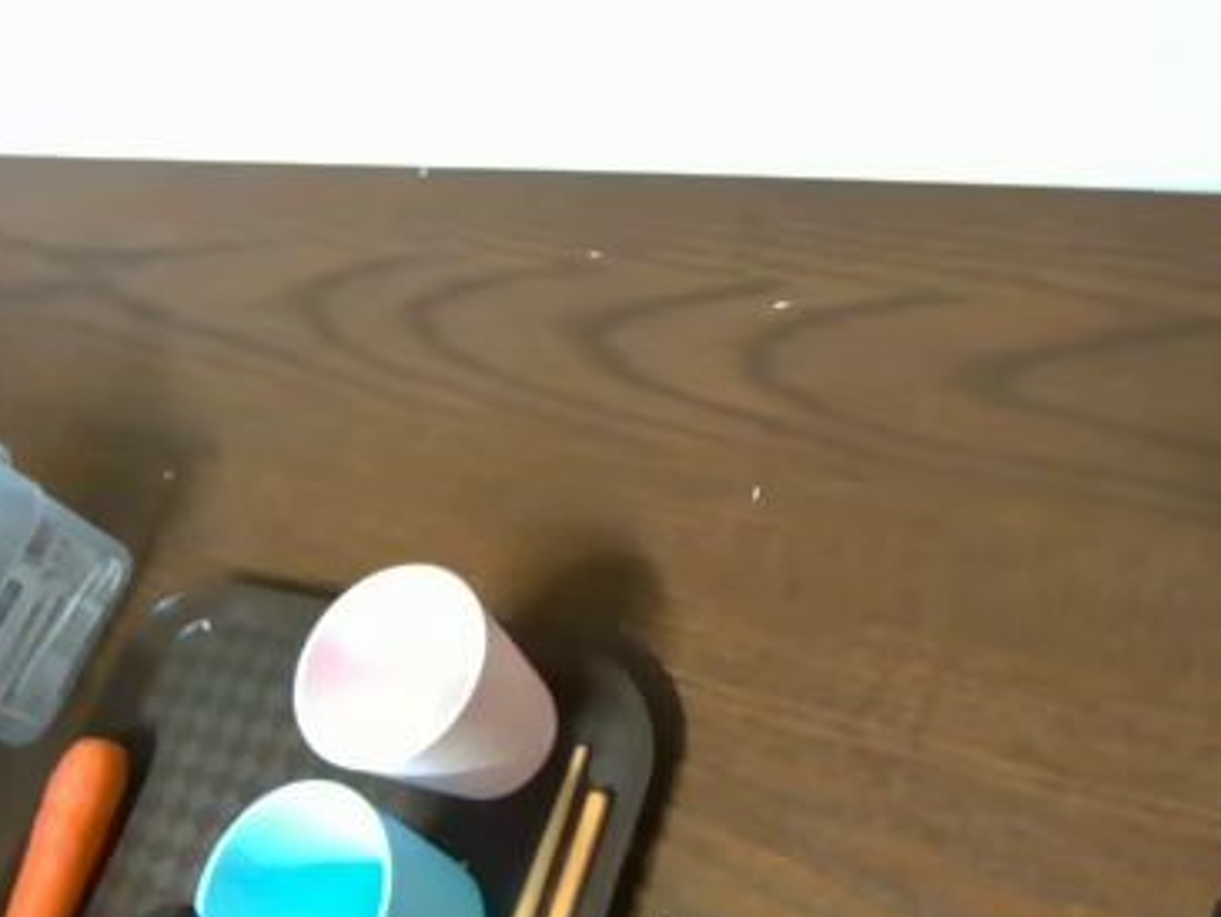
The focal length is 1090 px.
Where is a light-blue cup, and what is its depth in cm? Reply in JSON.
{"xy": [342, 915], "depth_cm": 40.6}
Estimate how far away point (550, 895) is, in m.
0.415
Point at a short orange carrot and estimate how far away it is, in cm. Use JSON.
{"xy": [81, 798], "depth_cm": 48.4}
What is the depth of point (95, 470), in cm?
62.3
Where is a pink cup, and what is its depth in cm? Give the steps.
Position in the image: (426, 704)
Opposite edges: (306, 646), (553, 708)
Span in the image = √((553 − 306)² + (708 − 646)²) = 255 px
Actual span ≈ 9.5 cm
Depth = focal length × actual span ÷ span in the image = 1090 × 9.5 ÷ 255 = 40.6 cm
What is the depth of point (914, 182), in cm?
51.4
